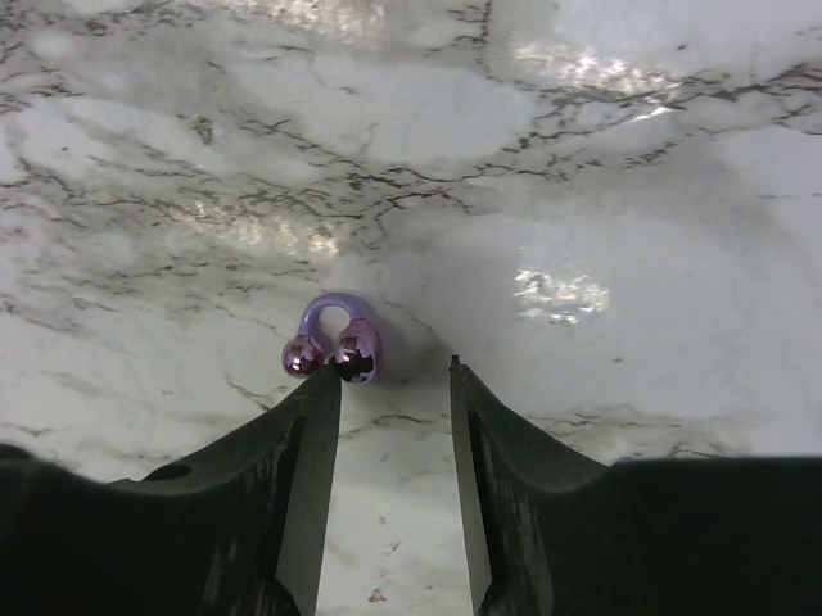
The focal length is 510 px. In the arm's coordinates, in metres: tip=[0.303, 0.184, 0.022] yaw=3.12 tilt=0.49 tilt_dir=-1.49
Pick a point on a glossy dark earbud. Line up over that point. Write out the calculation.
Glossy dark earbud: pixel (355, 359)
Where the gripper would land: (396, 363)
Gap right in the picture ≈ -0.010 m
Gap up in the picture ≈ 0.008 m
Picture right, in the arm's axes = (cos(yaw), sin(yaw)) = (cos(3.12), sin(3.12)) = (-1.000, 0.022)
Picture up, in the arm's axes = (-sin(yaw), cos(yaw)) = (-0.022, -1.000)
Move = gap right * picture right + gap up * picture up = -0.010 * (-1.000, 0.022) + 0.008 * (-0.022, -1.000) = (0.010, -0.008) m
Target = tip + move = (0.303, 0.184) + (0.010, -0.008) = (0.313, 0.176) m
Distance to move = sqrt(0.010^2 + (-0.008)^2) = 0.013 m
Lined up before the move (within 0.02 m)? 0.013 < 0.02, so yes
